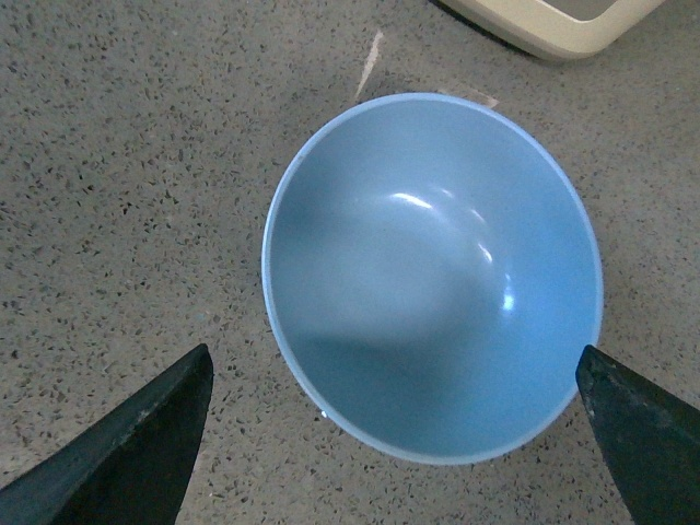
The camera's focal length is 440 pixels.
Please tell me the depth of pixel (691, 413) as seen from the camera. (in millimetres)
Somewhere near 76 millimetres.

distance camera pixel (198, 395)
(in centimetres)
Approximately 9.1 centimetres.

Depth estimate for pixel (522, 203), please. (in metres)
0.193 metres from the camera.

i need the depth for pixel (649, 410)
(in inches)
Maybe 3.1 inches.

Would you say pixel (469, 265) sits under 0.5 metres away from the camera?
Yes

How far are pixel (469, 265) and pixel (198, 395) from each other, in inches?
approx 6.1 inches

